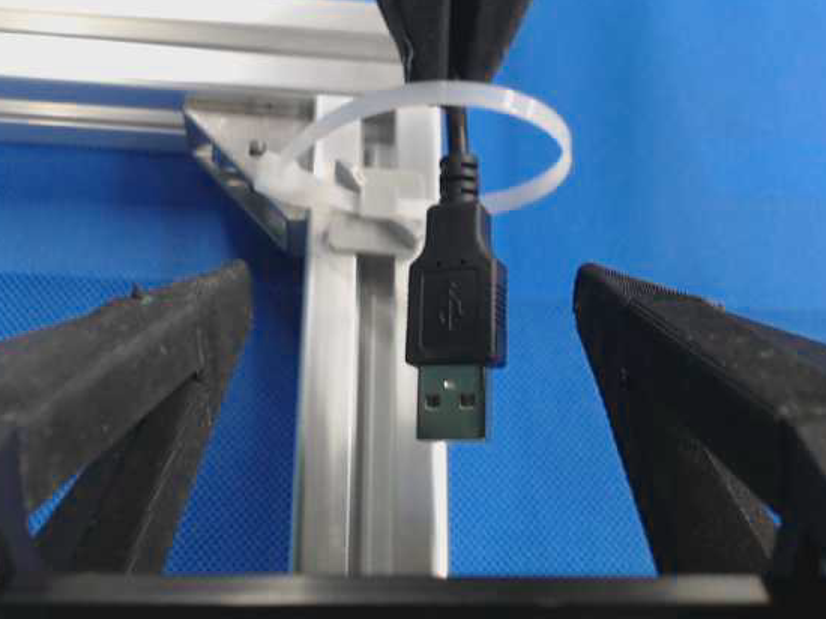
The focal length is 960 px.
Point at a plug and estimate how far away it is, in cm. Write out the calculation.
Pixel: (458, 280)
Edge pixels: (455, 157), (455, 439)
Size in the image = 439 − 157 = 282 px
Physical size ≈ 4.8 cm
Depth = focal length × physical size / size in the image = 960 × 4.8 / 282 = 16.3 cm
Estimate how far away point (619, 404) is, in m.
0.132
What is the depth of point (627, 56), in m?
0.273
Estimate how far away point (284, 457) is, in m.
0.208
